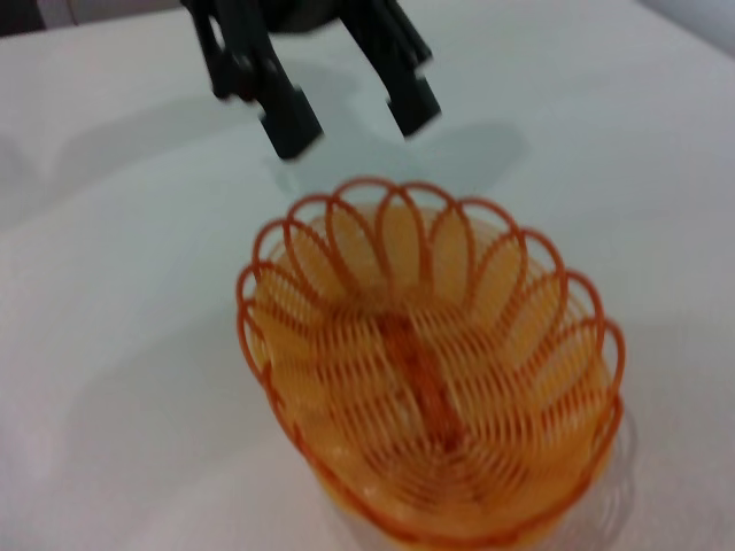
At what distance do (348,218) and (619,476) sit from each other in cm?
16.5

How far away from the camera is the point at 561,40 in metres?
0.586

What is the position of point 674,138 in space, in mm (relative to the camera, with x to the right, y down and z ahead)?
(201, -94, 472)

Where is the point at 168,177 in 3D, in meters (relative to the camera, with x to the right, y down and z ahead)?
(-0.132, -0.064, 0.445)

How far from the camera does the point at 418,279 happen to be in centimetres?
33.6

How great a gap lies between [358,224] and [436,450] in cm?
11.5

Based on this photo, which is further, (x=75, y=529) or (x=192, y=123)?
(x=192, y=123)

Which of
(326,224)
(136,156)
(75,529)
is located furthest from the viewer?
(136,156)

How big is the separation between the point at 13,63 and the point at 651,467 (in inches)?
21.25

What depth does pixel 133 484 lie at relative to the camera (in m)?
0.288

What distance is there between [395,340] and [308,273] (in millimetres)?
52

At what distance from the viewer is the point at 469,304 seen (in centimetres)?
32.7

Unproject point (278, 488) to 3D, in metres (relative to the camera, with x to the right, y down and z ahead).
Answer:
(-0.040, 0.087, 0.286)

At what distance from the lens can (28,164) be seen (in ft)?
1.484

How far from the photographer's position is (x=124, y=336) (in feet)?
1.149

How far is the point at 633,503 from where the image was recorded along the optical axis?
10.96 inches

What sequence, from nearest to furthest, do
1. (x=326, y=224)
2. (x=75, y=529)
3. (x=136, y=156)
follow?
(x=75, y=529)
(x=326, y=224)
(x=136, y=156)

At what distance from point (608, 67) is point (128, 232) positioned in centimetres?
38.1

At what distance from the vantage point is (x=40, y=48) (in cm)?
57.2

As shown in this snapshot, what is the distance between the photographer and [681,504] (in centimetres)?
27.8

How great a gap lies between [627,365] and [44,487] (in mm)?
262

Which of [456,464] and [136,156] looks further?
[136,156]

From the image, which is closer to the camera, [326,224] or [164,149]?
[326,224]
